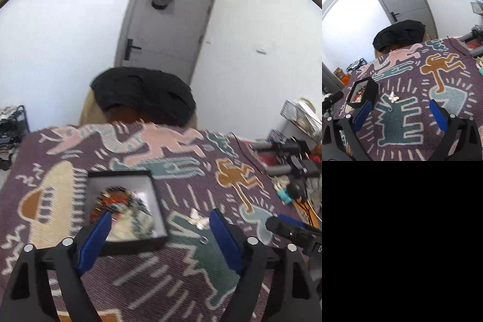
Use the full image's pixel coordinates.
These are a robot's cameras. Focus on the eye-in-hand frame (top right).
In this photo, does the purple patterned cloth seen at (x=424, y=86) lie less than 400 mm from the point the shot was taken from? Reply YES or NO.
YES
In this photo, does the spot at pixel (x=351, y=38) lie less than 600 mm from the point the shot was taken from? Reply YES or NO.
NO
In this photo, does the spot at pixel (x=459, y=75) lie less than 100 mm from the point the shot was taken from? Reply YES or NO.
NO
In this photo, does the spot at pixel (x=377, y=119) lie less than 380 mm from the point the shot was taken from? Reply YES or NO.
YES
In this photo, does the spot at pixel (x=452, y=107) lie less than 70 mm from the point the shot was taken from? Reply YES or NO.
NO
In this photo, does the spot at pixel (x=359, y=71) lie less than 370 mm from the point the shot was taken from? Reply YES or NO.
NO
